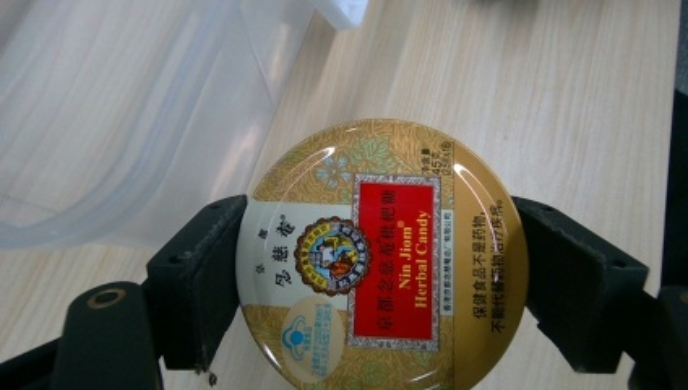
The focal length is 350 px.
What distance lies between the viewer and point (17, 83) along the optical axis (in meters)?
0.21

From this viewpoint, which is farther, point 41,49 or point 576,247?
point 41,49

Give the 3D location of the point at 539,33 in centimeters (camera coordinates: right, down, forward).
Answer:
(12.6, -10.3, 22.3)

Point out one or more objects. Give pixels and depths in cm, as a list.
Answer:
- candy tin (385, 254): 8.0 cm

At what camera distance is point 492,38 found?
222mm

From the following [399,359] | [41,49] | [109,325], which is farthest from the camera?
[41,49]

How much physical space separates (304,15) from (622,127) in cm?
20.6

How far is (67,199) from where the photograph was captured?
195 millimetres

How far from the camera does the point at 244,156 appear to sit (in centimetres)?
20.2

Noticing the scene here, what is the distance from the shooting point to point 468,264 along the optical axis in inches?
3.13

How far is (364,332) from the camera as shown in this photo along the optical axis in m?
0.08

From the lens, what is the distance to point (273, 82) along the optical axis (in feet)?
0.70

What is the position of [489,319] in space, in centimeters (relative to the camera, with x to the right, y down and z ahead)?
(3.3, 2.8, 7.8)

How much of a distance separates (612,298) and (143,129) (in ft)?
0.74

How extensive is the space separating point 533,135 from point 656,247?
0.291ft

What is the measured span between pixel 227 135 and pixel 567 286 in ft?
0.60

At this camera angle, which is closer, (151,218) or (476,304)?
(476,304)

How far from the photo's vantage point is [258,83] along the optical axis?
8.38 inches
